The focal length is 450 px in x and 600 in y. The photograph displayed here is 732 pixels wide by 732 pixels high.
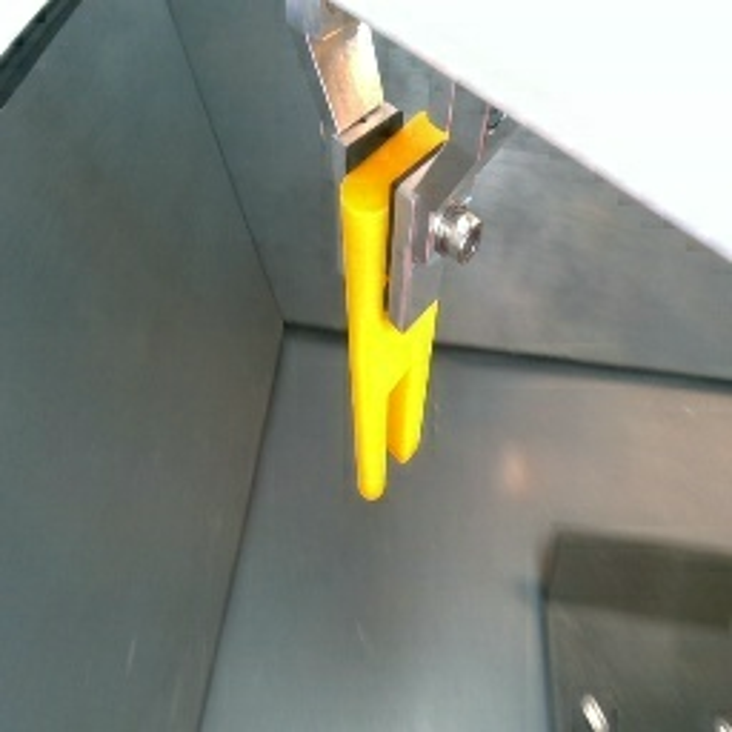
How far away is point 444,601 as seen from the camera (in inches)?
11.64

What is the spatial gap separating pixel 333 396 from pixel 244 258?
0.110 m

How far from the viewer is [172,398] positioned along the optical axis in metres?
0.289

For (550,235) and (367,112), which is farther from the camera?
(550,235)

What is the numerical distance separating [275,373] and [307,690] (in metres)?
0.179

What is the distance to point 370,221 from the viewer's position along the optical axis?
0.407 ft

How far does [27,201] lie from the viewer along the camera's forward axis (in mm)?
247

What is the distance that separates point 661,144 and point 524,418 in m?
0.309

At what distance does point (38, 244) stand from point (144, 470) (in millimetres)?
112

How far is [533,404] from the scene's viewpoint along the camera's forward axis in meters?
0.358

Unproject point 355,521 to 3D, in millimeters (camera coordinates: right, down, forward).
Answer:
(-1, 82, 318)

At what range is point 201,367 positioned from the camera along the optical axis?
12.22 inches

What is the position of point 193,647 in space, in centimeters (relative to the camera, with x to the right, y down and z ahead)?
(-9.8, 12.5, 26.6)

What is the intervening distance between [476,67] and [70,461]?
0.248 meters

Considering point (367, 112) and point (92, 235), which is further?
point (92, 235)

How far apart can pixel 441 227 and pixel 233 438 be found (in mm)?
242

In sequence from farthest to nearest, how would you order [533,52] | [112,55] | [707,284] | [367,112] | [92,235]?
[707,284] > [112,55] > [92,235] > [367,112] > [533,52]

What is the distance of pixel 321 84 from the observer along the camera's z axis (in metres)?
0.119

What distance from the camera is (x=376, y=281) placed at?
5.46 inches

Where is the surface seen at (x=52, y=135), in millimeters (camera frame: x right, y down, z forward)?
(-183, -105, 266)

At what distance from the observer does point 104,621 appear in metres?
0.234

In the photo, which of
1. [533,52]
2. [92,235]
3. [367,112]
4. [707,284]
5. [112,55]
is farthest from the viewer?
[707,284]
